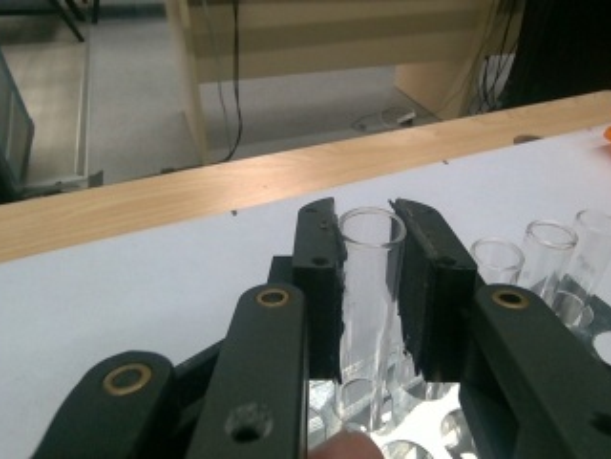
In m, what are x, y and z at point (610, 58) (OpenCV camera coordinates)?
(0.888, -0.498, 1.161)

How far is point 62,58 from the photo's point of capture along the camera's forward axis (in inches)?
102.89

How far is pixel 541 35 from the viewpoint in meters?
1.238

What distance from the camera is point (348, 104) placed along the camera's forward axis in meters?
2.135

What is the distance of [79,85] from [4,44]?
0.970 meters

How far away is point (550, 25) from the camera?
3.982 feet

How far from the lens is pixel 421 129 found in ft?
1.565

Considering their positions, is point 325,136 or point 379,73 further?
point 379,73

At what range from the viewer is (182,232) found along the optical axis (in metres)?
0.297

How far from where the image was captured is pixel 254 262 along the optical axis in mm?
274

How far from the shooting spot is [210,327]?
0.233 m

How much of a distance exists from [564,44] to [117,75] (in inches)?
88.41

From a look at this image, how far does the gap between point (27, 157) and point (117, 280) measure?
160.3 cm

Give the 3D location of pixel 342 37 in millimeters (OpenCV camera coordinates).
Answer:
(135, -690, 1477)

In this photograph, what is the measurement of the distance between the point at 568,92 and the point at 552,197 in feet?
3.986

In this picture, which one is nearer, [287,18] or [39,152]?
[287,18]

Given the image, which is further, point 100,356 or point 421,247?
point 100,356
